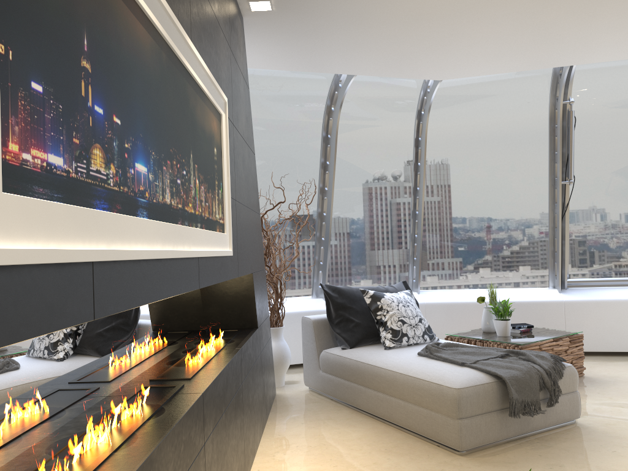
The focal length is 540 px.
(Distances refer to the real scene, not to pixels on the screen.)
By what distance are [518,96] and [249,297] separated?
4.13 metres

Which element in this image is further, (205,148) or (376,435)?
(376,435)

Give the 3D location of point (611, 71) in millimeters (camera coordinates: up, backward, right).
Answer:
(1738, -5763, 3148)

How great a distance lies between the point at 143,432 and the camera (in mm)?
1645

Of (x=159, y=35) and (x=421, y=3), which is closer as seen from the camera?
(x=159, y=35)

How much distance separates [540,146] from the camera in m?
6.27

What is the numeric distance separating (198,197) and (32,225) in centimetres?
124

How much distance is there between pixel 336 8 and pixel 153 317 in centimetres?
234

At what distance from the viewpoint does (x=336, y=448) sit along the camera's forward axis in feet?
11.6

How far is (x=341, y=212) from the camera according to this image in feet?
21.3

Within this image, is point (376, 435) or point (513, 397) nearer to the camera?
point (513, 397)

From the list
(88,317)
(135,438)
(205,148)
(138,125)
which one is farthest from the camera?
(205,148)

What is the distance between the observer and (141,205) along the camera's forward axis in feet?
4.74

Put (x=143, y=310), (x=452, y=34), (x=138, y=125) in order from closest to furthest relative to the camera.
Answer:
(x=138, y=125), (x=143, y=310), (x=452, y=34)

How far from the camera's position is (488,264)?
676cm

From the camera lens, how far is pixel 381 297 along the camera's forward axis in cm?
475

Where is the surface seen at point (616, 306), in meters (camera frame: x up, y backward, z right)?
(-0.79, -6.01, 3.35)

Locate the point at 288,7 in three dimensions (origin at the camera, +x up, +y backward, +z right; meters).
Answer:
(1.50, -3.59, -0.17)

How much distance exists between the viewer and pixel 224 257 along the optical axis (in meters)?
2.67

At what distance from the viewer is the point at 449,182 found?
6608 millimetres

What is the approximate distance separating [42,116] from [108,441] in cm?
101

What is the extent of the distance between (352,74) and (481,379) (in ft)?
9.60

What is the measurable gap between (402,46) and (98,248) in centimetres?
375
